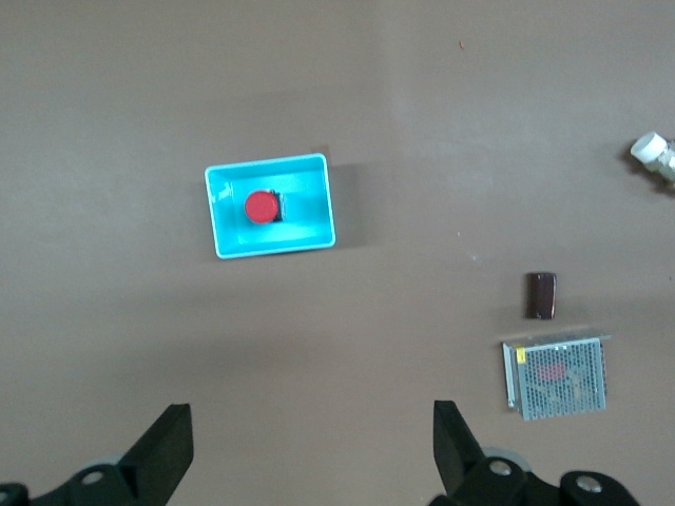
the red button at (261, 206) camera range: 47.5 centimeters
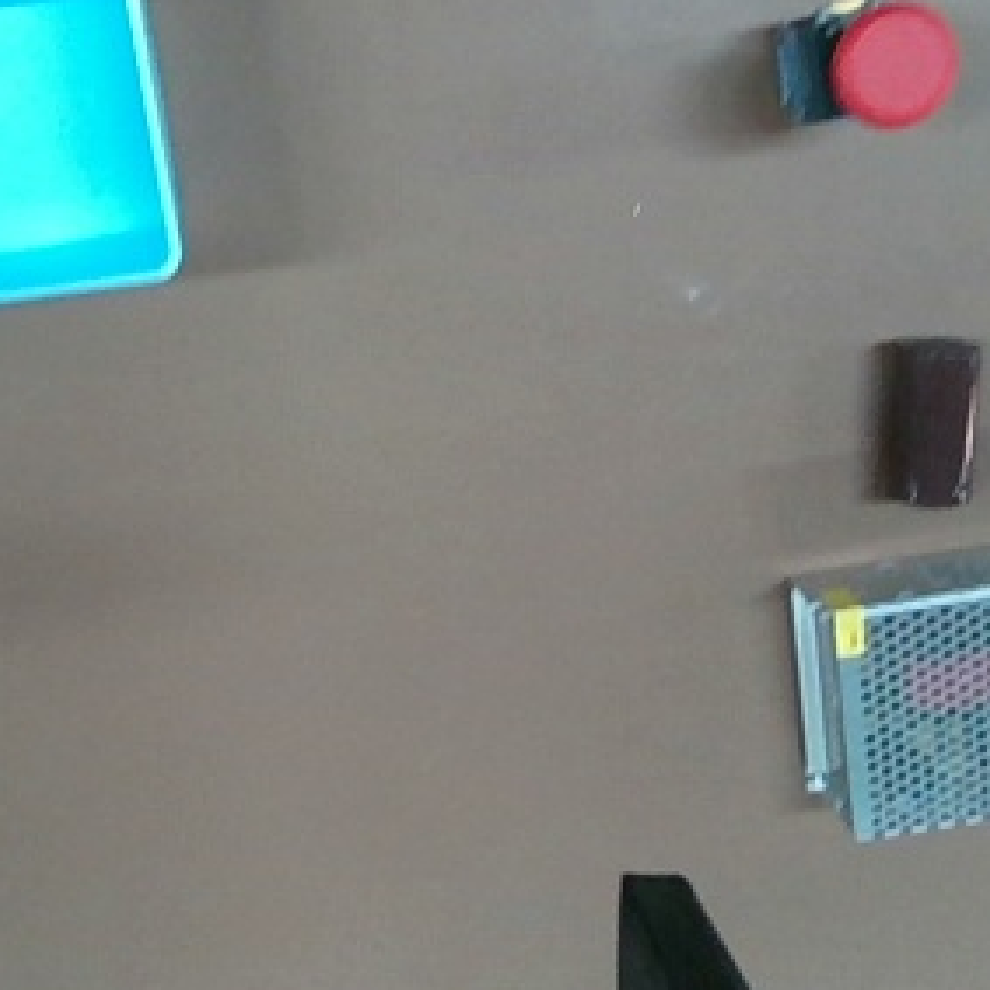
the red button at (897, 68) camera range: 42.3 centimeters
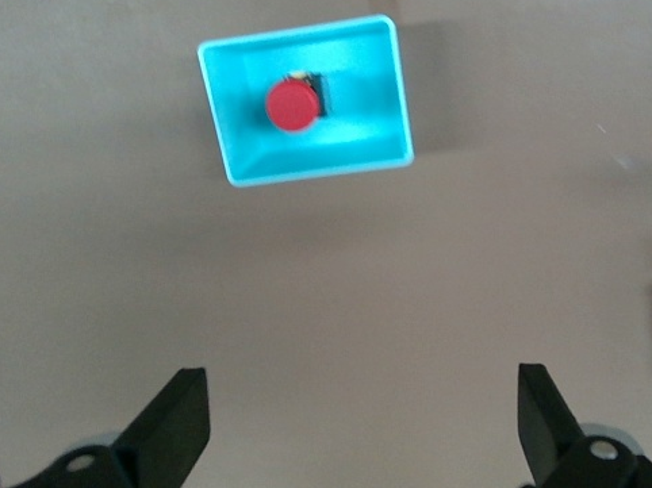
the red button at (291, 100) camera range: 37.6 centimeters
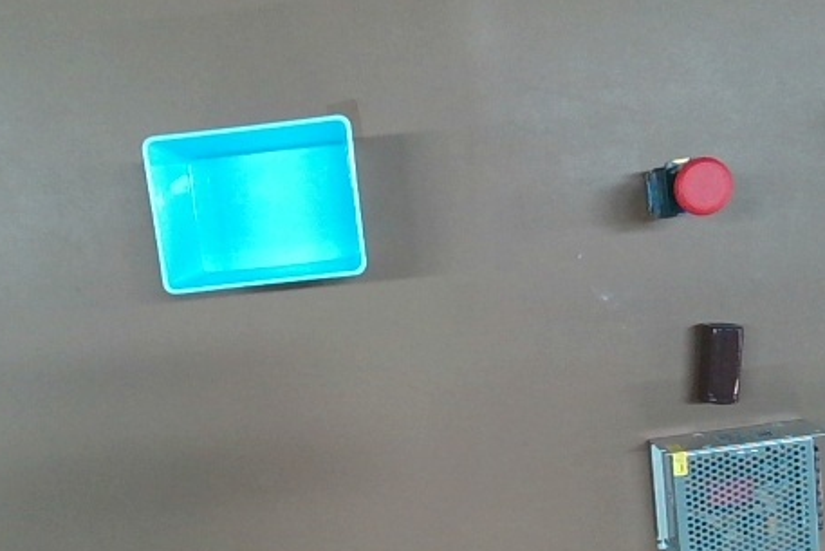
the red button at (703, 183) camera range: 46.8 centimeters
